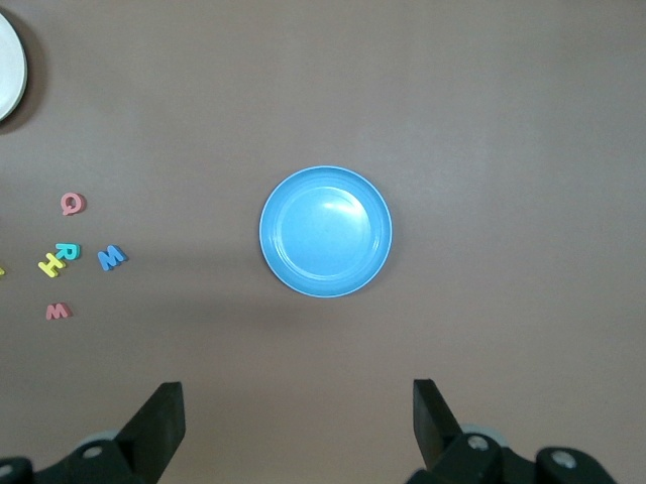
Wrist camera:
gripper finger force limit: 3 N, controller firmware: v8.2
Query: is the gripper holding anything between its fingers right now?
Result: No, the space between the fingers is empty.
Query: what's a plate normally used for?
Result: Serving or holding food
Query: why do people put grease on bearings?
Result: Grease reduces friction and wear and helps keep out dirt and moisture.
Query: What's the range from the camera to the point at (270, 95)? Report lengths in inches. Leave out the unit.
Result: 23.3
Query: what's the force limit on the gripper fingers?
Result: 3 N
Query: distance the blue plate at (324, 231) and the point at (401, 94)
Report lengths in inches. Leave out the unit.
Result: 9.3
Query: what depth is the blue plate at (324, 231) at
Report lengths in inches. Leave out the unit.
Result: 23.7
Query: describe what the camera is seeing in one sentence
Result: A blue plate sits on a plain grey-brown surface with some colorful letters to its left, a white round object at the left edge, and dark gripper fingers at the bottom.
